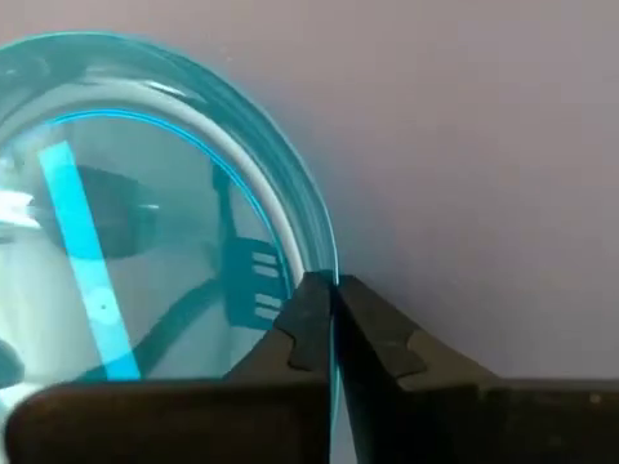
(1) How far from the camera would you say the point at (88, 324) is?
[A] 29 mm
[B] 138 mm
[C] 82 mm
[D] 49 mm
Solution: [B] 138 mm
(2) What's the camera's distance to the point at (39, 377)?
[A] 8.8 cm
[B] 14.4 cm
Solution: [B] 14.4 cm
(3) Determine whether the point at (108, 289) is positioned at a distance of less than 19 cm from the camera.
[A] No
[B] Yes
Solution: [B] Yes
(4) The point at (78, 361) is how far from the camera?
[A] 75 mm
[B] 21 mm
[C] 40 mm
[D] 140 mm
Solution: [D] 140 mm
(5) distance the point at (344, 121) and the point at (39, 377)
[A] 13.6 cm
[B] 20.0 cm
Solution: [A] 13.6 cm
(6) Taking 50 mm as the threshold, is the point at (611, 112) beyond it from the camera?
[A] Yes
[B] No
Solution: [A] Yes
